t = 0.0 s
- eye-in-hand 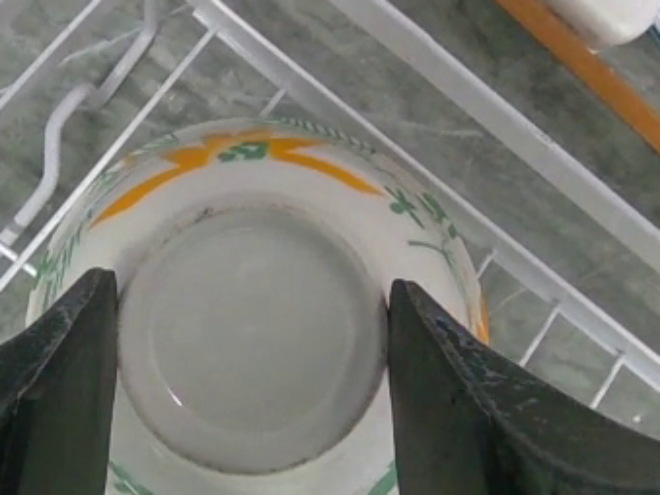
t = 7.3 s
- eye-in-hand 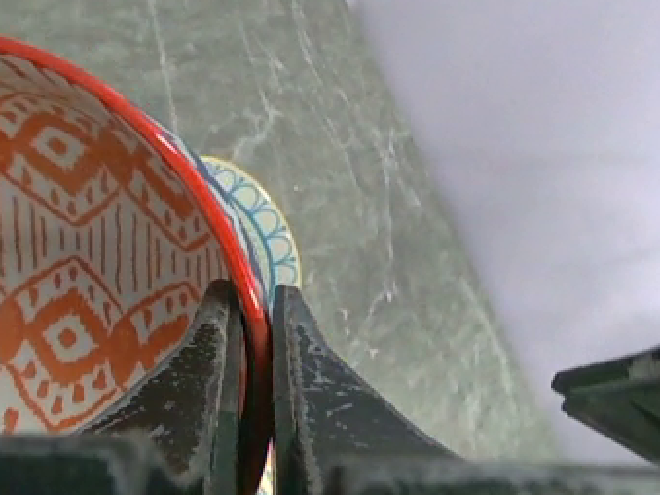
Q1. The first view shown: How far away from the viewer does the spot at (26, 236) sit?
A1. 23.9 centimeters

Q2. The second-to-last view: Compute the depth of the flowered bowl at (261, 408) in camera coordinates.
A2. 14.5 centimeters

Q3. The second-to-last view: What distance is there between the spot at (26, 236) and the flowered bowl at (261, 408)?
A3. 13.1 centimeters

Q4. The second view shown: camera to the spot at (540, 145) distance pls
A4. 85.7 centimeters

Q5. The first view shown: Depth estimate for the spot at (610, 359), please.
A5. 29.6 centimeters

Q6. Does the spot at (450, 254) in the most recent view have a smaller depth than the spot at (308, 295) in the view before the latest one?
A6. no

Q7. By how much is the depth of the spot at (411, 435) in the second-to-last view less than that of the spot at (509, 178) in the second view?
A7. 75.7 centimeters

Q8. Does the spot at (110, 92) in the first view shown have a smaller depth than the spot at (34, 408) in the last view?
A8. no

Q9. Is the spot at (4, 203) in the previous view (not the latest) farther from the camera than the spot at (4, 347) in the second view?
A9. yes

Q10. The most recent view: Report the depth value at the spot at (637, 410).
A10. 43.4 centimeters

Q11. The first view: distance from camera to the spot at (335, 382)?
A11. 14.6 centimeters

